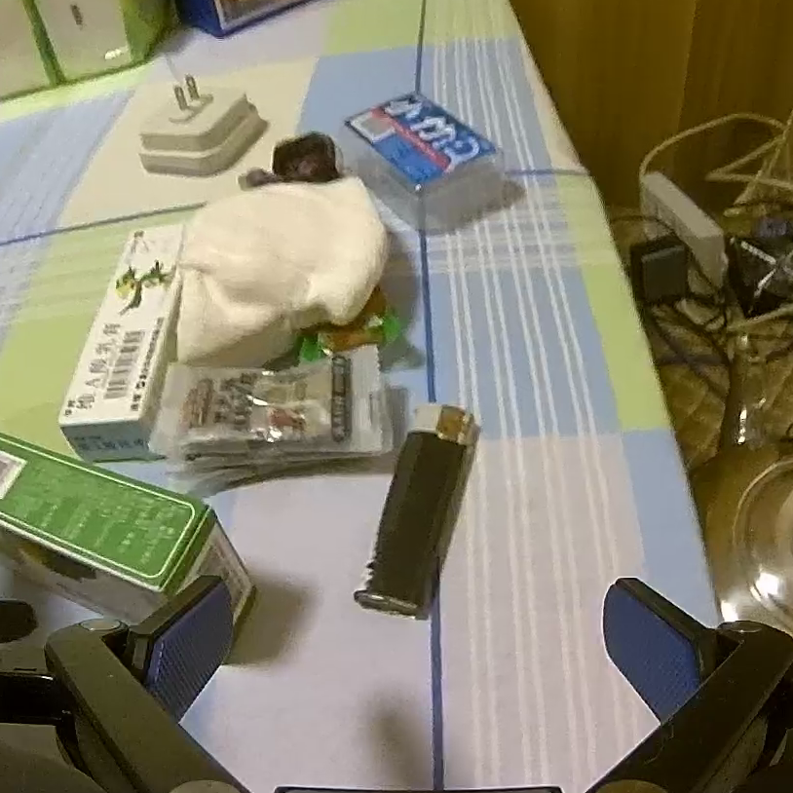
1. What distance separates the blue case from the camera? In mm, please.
353
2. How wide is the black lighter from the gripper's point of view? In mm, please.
27
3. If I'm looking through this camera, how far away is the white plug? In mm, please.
396
